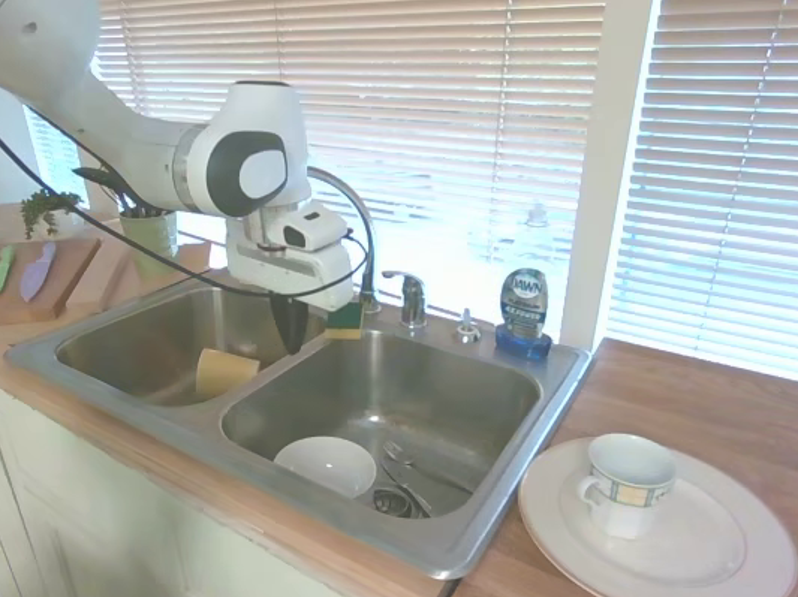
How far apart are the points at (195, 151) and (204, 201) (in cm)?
4.8
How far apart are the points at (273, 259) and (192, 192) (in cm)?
17.3
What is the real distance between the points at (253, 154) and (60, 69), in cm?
20.0
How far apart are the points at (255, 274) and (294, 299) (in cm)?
6.8
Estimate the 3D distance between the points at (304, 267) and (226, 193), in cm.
15.6
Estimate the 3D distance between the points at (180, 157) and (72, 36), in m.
0.18
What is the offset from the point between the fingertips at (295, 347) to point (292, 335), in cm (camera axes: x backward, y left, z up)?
2.7, 0.2, 1.7
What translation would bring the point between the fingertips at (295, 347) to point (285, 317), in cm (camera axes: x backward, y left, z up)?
3.1, 1.1, 4.1
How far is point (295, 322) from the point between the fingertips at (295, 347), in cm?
5.4
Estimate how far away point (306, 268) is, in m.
0.71
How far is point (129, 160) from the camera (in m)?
0.62
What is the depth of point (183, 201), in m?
0.61
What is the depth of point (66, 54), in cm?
41.6
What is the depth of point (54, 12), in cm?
39.6
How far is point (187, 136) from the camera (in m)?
0.60
